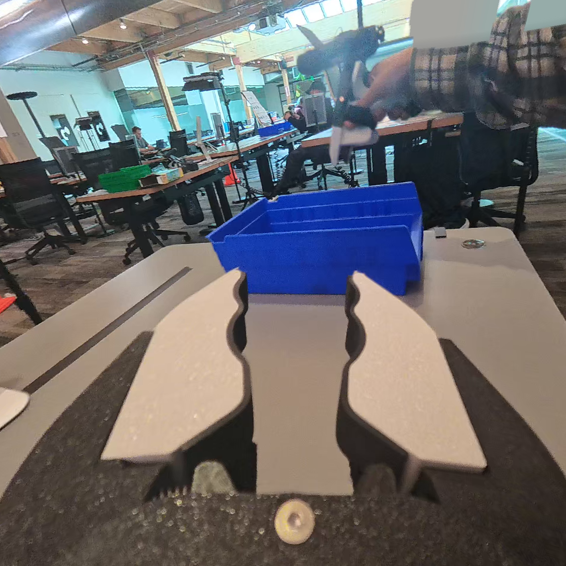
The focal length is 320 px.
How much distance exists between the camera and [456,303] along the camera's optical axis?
38.5cm

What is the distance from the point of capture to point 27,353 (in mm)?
491

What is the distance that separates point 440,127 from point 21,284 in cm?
383.9

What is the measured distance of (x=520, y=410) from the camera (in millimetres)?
244

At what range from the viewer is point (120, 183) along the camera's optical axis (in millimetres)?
2319

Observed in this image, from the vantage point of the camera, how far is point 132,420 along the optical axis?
0.07 metres

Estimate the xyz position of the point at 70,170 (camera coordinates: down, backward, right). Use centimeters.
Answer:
(-137.2, -419.6, -259.5)

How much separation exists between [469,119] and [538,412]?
1.64 m

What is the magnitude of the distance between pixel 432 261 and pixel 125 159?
438.7 centimetres

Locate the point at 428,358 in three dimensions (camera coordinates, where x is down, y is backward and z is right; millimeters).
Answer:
(20, -83, 39)

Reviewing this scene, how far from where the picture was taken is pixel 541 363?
28.0 cm

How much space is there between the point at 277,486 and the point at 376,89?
1.647 ft

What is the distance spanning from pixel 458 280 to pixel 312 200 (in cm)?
29.6

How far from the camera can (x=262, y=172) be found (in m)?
4.31

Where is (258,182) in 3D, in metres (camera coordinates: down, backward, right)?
(-1.534, -5.105, -0.356)

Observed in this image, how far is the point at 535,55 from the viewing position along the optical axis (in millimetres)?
347

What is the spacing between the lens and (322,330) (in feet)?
1.29

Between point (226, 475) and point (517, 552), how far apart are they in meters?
0.05
